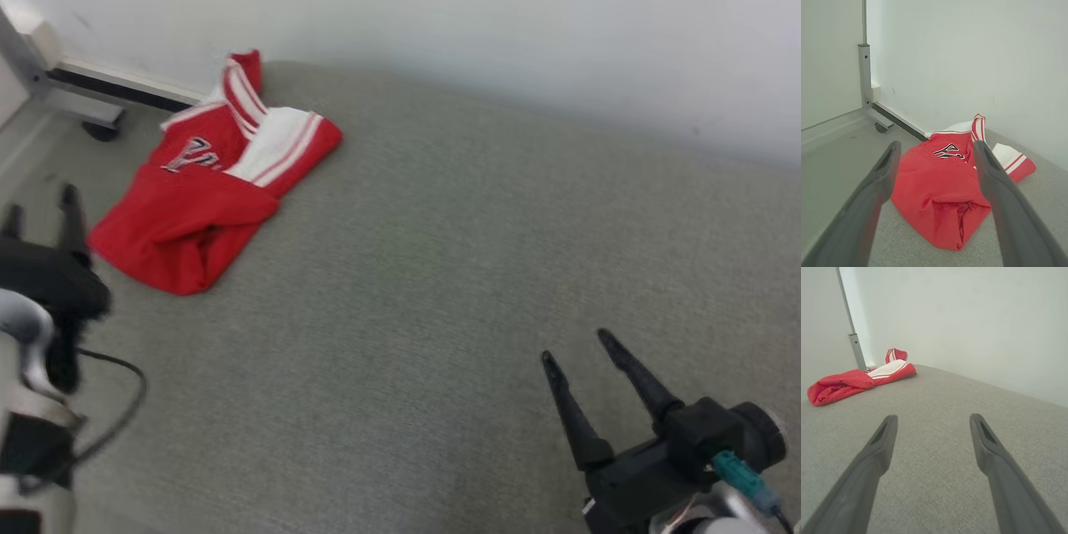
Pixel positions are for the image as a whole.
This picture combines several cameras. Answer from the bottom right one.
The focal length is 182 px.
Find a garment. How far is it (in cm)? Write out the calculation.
Pixel: (857, 380)
Opposite edges: (807, 394), (906, 361)
Size in pixels = sqrt((906 - 807)**2 + (394 - 361)**2) = 104 px
Real size ~ 24.9 cm
Depth = focal length * real size / size in pixels = 182 * 24.9 / 104 = 43.6 cm
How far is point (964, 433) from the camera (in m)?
0.28
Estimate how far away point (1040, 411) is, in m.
0.33
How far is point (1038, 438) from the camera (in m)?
0.26
